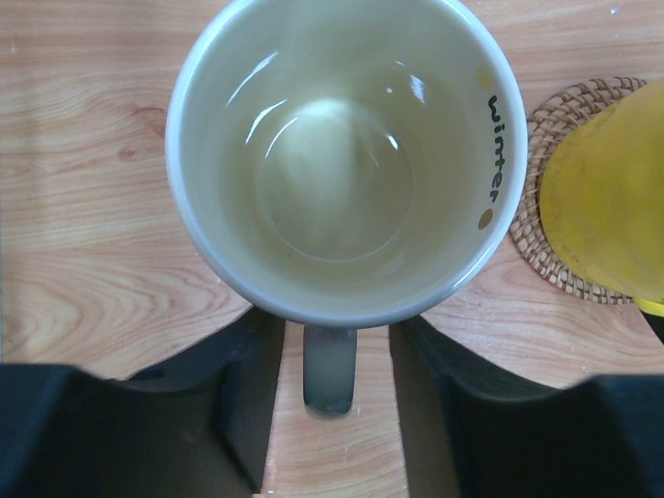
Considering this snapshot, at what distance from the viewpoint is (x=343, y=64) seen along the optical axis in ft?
0.380

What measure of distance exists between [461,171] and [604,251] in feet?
0.239

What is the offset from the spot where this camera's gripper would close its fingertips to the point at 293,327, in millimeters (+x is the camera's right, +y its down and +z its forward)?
(-21, 17, 46)

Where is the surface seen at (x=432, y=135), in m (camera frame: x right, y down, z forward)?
(0.028, -0.035, 0.122)

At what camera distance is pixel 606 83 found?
190 millimetres

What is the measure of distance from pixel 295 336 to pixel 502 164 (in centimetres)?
13.2

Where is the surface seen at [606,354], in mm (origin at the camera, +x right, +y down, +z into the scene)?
(132, 50, 197)

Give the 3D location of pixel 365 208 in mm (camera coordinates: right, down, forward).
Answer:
(10, -16, 147)

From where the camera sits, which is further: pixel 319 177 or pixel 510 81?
pixel 319 177

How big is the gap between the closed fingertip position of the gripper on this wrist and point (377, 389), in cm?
7.0

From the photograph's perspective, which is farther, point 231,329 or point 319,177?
point 319,177

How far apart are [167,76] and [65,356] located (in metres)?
0.143

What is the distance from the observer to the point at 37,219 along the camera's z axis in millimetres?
191

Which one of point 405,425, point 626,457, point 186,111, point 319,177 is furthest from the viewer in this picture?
point 319,177

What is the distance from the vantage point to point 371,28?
0.332 ft

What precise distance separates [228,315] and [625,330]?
0.637 feet

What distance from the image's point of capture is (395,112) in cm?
12.8

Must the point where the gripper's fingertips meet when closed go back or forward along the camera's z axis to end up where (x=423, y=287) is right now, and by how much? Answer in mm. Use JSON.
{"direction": "back", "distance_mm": 57}

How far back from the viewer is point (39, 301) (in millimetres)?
192

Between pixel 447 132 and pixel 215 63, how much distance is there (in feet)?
0.210

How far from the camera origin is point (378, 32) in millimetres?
102

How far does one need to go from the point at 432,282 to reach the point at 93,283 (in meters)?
0.171

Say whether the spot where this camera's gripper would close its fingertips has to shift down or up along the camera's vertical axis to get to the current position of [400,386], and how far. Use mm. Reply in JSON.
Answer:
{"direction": "down", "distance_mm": 20}

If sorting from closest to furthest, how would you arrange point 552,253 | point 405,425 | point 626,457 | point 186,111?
1. point 626,457
2. point 186,111
3. point 405,425
4. point 552,253

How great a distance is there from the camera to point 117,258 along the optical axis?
0.192 m

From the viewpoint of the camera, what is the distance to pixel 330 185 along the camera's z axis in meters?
0.146

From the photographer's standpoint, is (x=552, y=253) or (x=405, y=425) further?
(x=552, y=253)
